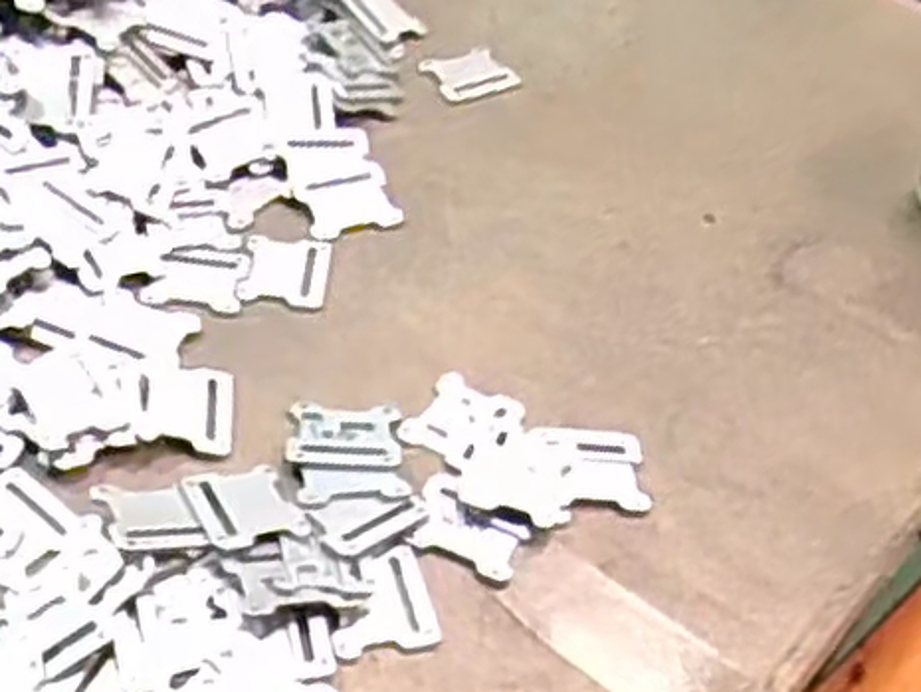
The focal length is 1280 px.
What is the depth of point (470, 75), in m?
0.776
